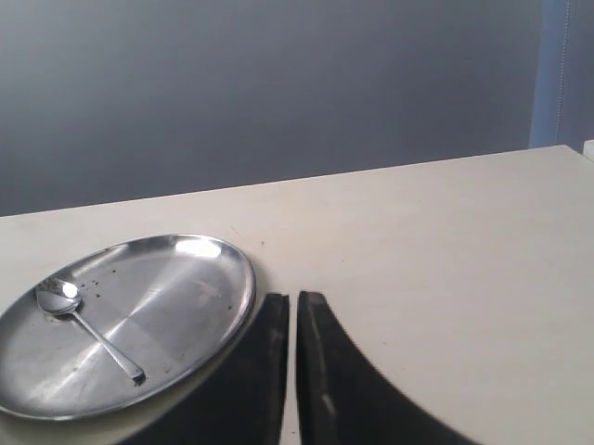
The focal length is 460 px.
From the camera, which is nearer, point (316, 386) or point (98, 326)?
point (316, 386)

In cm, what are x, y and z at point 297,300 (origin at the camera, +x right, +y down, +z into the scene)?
(0.0, 2.3, 11.0)

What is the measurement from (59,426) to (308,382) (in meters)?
0.34

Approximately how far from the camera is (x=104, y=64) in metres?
0.86

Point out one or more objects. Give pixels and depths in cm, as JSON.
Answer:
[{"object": "plate", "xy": [200, 279], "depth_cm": 46.9}, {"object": "spoon", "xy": [89, 330], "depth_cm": 43.2}]

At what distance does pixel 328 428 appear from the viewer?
0.204ft

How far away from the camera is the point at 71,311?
457mm

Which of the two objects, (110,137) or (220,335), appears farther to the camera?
(110,137)

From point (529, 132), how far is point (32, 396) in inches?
37.10

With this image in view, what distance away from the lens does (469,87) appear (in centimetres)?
88.9

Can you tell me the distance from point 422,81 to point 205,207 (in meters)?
0.51

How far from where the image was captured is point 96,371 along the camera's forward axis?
38.5 centimetres

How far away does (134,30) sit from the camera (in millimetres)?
833

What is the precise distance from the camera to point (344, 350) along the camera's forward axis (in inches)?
3.43

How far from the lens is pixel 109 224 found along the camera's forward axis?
0.63 metres

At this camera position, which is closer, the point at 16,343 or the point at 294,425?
the point at 294,425

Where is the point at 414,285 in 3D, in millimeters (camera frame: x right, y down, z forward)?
(109, 75, 422)

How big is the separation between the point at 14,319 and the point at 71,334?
0.228 feet
